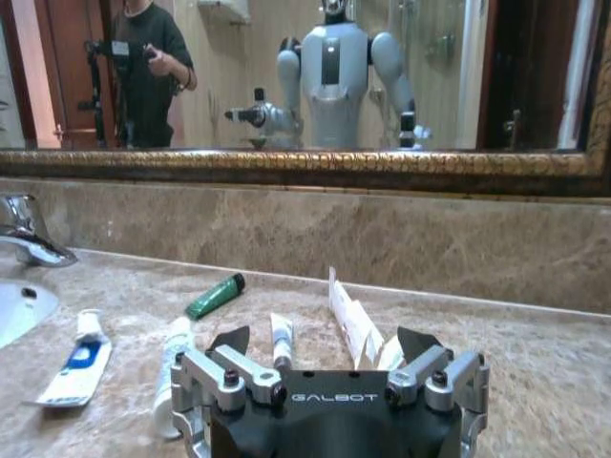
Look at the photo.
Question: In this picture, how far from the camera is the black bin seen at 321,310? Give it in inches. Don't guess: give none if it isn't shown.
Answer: none

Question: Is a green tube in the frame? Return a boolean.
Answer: True

